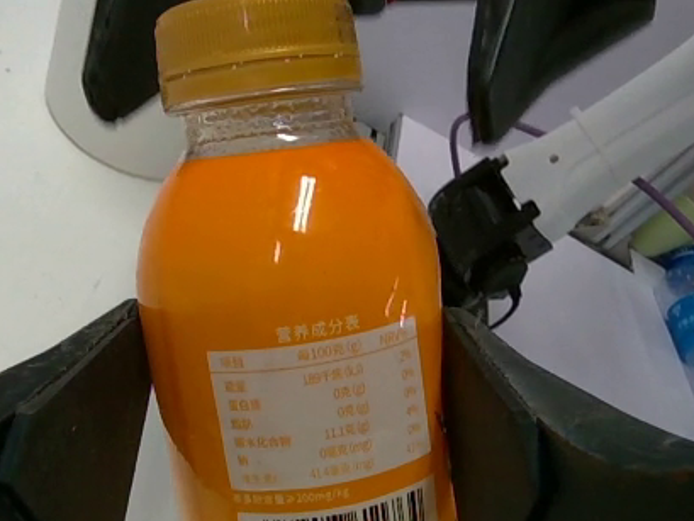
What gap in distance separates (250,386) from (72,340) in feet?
0.11

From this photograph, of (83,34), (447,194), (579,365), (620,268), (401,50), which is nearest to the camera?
(83,34)

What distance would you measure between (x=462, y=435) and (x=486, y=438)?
0.058 feet

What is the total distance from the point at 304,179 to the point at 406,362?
1.48 inches

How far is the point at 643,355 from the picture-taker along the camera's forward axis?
748 millimetres

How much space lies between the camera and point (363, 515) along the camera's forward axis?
0.386ft

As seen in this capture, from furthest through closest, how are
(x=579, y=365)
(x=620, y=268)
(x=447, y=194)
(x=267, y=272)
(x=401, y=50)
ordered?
(x=620, y=268) → (x=401, y=50) → (x=579, y=365) → (x=447, y=194) → (x=267, y=272)

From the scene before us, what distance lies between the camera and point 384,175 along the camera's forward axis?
5.02 inches

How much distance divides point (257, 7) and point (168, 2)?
4.9cm

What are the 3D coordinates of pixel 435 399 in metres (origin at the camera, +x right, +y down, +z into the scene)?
(0.017, 0.026, 0.128)

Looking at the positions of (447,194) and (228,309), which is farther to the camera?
(447,194)

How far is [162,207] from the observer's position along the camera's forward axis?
12.5 cm

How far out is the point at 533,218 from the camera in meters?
0.47

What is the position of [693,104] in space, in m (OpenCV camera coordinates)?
(0.226, -0.102, 0.438)

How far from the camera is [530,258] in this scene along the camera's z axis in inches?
19.76

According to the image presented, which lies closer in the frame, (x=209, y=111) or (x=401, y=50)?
(x=209, y=111)

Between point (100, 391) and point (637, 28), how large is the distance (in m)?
0.14

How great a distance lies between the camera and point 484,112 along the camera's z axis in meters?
0.11

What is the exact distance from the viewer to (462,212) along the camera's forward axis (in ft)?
1.64

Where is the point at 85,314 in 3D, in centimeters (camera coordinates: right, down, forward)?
(-16.8, 3.5, 42.1)

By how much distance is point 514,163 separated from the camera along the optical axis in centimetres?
48.8
